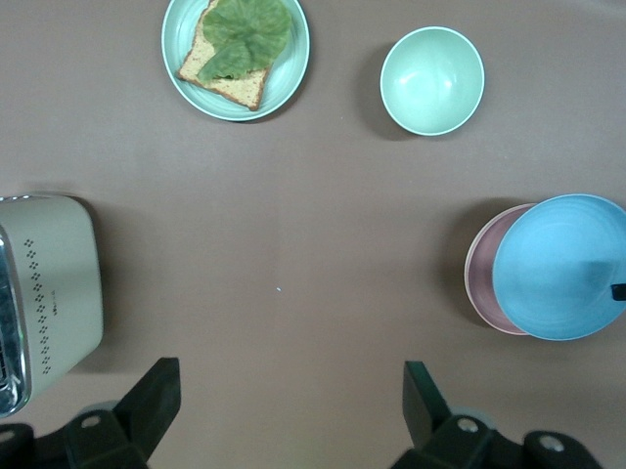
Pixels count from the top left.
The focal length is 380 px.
Along the camera's viewing axis, the surface at 354,224 is 571 millimetres out.
Taking the toaster near 44,294 as the reference, the surface at 279,447 is farther away by 185 millimetres.
Looking through the camera, the surface at 57,244 is about 475 millimetres away.
The distance from the camera to the surface at 146,285 is 584 millimetres.
The image puts the surface at 160,267 at a depth of 579 millimetres.
Relative to the camera, the surface at 403,341 sits at a depth of 602 millimetres.
